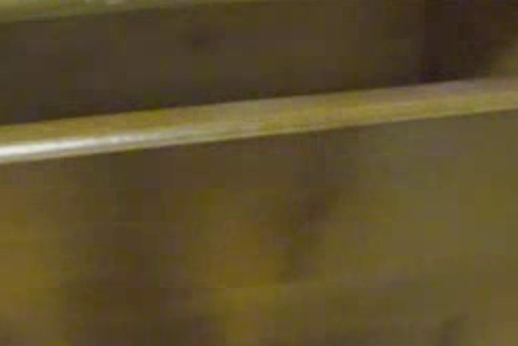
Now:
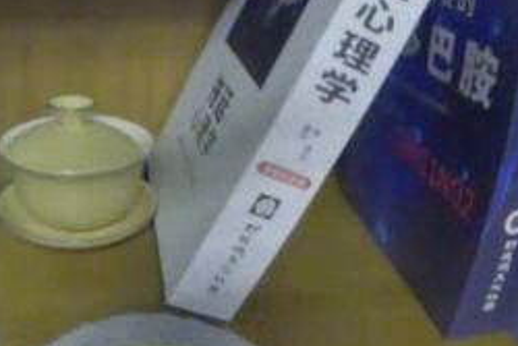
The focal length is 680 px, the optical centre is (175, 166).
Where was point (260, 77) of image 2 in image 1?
out of view
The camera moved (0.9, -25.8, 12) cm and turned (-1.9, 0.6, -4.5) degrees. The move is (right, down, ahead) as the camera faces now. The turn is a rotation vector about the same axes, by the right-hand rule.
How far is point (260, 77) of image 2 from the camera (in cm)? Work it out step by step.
Same point in image 1: out of view, so can't triangulate
Estimated depth: about 29.9 cm
